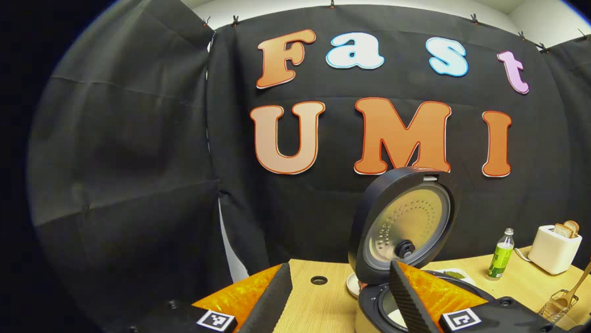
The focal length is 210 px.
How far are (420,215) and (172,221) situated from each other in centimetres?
79.4

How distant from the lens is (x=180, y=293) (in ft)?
1.964

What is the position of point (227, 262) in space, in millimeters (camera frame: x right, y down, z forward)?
(-377, 550, 955)

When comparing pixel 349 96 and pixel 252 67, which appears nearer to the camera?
pixel 349 96

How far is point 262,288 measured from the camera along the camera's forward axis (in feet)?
0.340

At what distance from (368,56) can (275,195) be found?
30.07 inches

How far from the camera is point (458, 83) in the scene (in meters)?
0.585

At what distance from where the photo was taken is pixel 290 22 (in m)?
0.803

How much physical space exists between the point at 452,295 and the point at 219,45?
1286 mm

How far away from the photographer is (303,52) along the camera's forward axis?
78.7 centimetres

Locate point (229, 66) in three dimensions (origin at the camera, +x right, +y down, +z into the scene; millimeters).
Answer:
(-350, -557, 906)

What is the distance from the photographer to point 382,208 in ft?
0.909

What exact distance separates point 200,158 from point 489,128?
1.236 metres

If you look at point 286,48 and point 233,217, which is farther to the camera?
point 233,217

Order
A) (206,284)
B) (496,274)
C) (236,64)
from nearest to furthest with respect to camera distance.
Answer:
(496,274), (206,284), (236,64)

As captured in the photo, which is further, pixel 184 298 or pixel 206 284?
pixel 206 284

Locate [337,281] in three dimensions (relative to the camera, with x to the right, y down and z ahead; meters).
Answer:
(0.121, 0.430, 0.588)

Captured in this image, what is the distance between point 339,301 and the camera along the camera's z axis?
1.526 ft

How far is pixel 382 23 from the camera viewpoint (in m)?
0.676

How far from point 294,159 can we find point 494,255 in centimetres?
83.7

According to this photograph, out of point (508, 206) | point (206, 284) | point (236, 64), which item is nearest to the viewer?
point (508, 206)

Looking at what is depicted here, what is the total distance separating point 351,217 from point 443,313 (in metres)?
0.735

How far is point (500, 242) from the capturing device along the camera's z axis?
0.365m
